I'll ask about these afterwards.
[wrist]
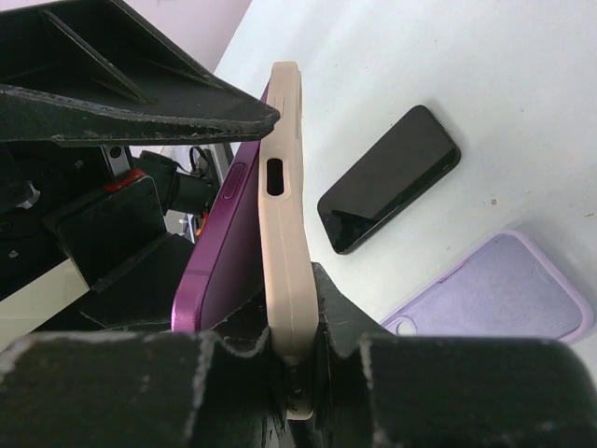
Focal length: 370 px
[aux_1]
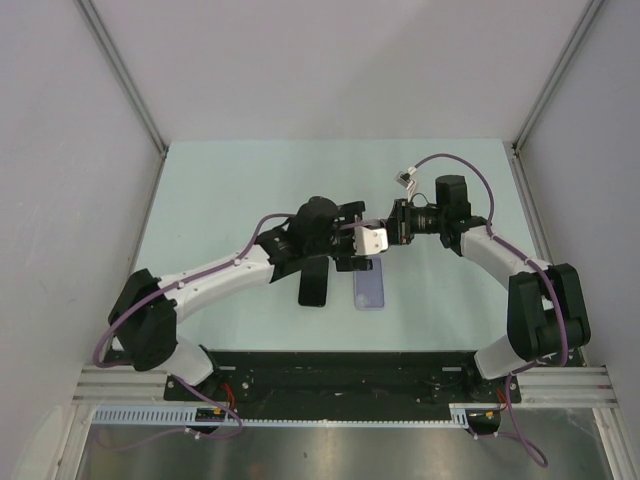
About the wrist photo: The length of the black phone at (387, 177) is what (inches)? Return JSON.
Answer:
{"value_in": 5.7}
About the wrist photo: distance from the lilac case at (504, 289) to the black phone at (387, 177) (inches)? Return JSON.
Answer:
{"value_in": 5.3}
